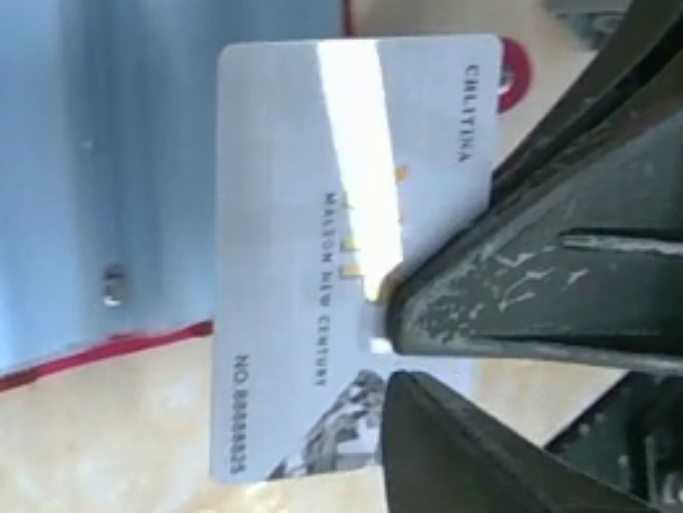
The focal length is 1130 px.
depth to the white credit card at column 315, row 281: 8.3 in
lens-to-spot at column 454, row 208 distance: 8.6 in
